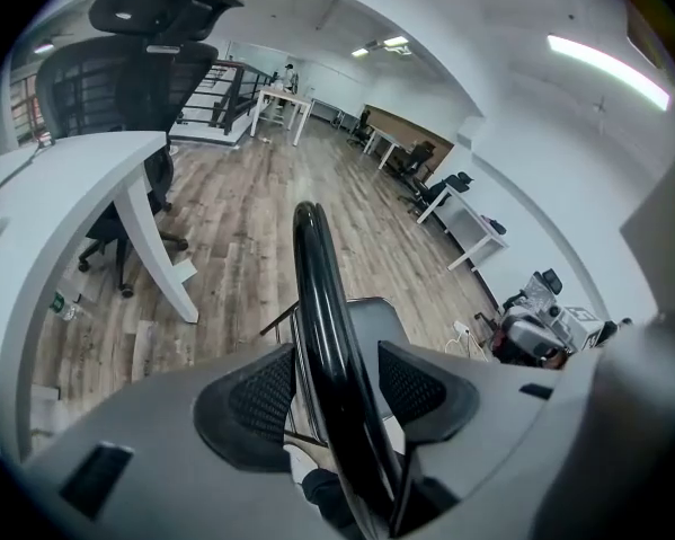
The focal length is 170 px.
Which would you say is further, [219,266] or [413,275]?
[413,275]

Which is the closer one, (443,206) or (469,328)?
(469,328)

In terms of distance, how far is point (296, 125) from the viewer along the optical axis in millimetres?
2712

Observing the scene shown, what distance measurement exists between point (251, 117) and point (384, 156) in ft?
8.554

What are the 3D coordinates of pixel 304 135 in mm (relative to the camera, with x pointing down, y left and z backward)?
(-2371, 572, -2531)

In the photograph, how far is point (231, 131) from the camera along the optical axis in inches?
64.10

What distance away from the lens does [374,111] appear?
3.521 meters

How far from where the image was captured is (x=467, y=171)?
2.206 metres

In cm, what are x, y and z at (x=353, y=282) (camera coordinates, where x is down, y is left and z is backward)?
(8.8, -11.1, -119.7)

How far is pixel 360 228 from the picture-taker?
5.137 ft

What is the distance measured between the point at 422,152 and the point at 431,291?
2708 millimetres

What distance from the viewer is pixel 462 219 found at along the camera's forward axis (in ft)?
7.991

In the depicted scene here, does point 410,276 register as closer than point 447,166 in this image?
Yes

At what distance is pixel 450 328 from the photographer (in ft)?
4.347

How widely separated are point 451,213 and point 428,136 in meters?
1.629

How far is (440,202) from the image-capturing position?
2.222 m

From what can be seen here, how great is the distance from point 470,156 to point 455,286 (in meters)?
2.262

